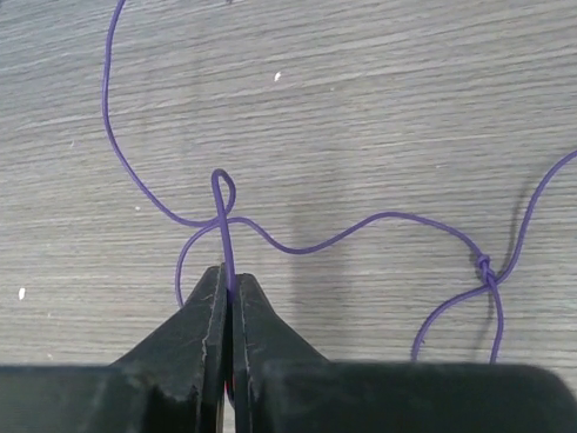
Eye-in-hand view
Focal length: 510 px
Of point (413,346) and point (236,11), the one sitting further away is point (236,11).
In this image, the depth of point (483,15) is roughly 215 mm.
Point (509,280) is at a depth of 203 mm.
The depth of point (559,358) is 197 mm.
